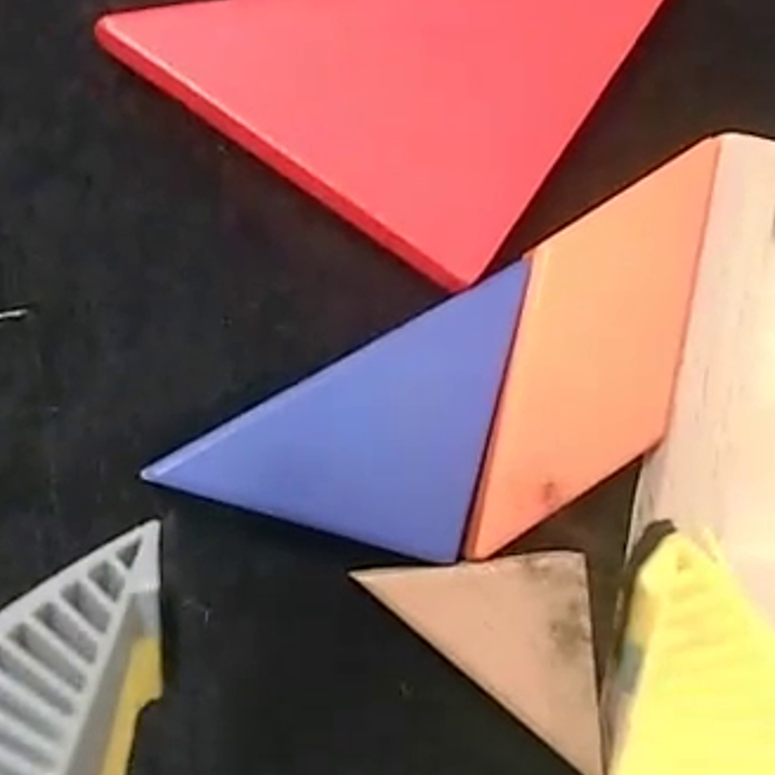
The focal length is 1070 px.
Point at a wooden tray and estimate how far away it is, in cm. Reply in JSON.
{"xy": [743, 336], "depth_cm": 16.3}
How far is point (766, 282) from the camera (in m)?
0.17
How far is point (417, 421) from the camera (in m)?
0.16
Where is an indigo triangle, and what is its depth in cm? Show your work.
Location: (365, 443)
Opposite edges: (332, 365), (441, 561)
Size in the image = √((441 - 332)² + (561 - 365)²) = 224 px
Physical size ≈ 3.3 cm
Depth = focal length · physical size / size in the image = 1070 · 3.3 / 224 = 15.8 cm
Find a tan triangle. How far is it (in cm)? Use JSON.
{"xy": [506, 629], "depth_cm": 15.6}
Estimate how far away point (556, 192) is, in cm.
16.9
